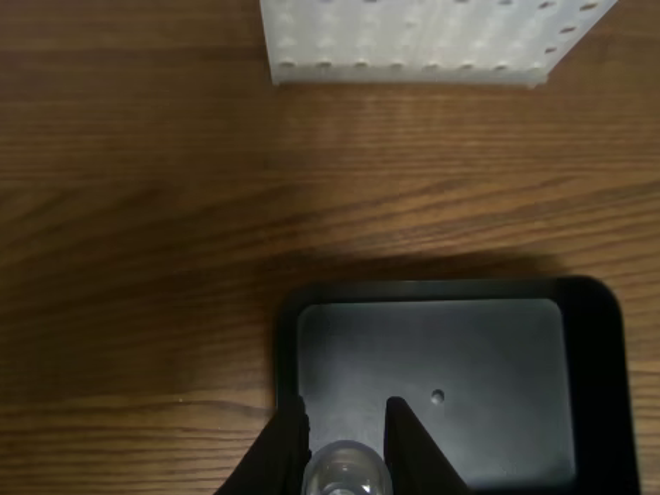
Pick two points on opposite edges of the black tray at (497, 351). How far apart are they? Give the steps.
Real span ≈ 18.4 cm
Edges: (276, 400), (627, 391)
Span in the image = sqrt((627 - 276)^2 + (400 - 391)^2) = 351 px
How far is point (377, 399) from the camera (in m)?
0.26
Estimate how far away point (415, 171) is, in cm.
29.3
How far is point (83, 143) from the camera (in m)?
0.28
